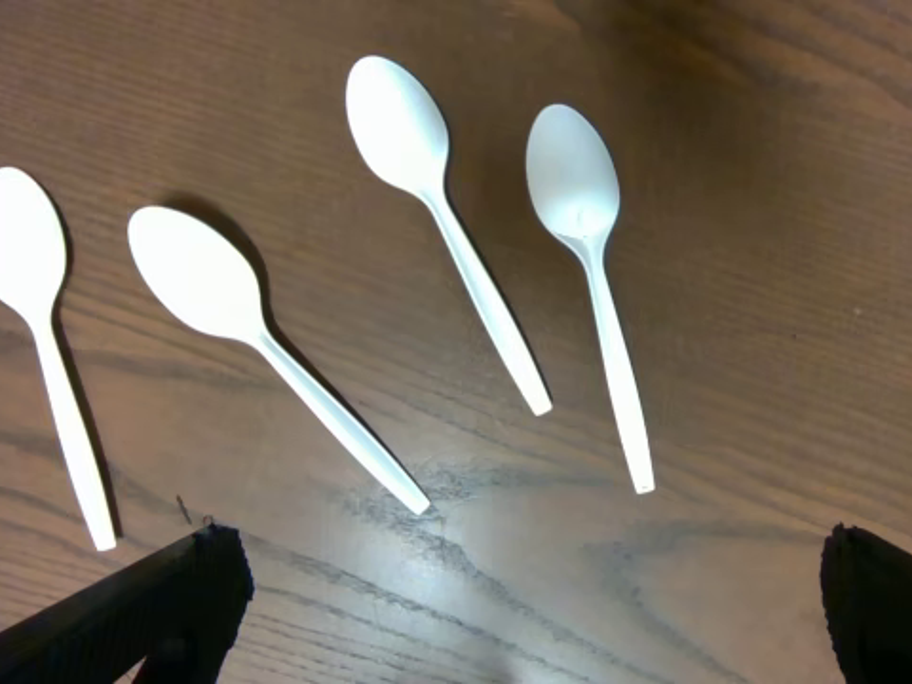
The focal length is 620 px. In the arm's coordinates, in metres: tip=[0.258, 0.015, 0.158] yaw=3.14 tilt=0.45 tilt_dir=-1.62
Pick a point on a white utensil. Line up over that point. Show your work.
White utensil: pixel (398, 124)
Going straight down, the gripper lands at: (515, 420)
Offset right in the image ≈ -0.050 m
Offset up in the image ≈ 0.125 m
Image right, in the arm's axes = (cos(yaw), sin(yaw)) = (cos(3.14), sin(3.14)) = (-1.000, 0.002)
Image up, in the arm's axes = (-sin(yaw), cos(yaw)) = (-0.002, -1.000)
Move = offset right × image right + offset up × image up = -0.050 × (-1.000, 0.002) + 0.125 × (-0.002, -1.000) = (0.050, -0.125) m
New position = tip + move = (0.258, 0.015) + (0.050, -0.125) = (0.308, -0.110) m
Length of the move = √(0.050² + (-0.125)²) = 0.135 m
Lined up to begin with (within 0.02 m)? 0.135 ≥ 0.02, so no
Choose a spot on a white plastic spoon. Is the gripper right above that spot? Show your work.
White plastic spoon: pixel (194, 268)
Going straight down, the gripper lands at: (515, 420)
Offset right in the image ≈ -0.135 m
Offset up in the image ≈ 0.064 m
Image right, in the arm's axes = (cos(yaw), sin(yaw)) = (cos(3.14), sin(3.14)) = (-1.000, 0.002)
Image up, in the arm's axes = (-sin(yaw), cos(yaw)) = (-0.002, -1.000)
Move = offset right × image right + offset up × image up = -0.135 × (-1.000, 0.002) + 0.064 × (-0.002, -1.000) = (0.135, -0.064) m
New position = tip + move = (0.258, 0.015) + (0.135, -0.064) = (0.393, -0.049) m
Length of the move = √(0.135² + (-0.064)²) = 0.149 m
Lined up (within 0.02 m)? 0.149 ≥ 0.02, so no
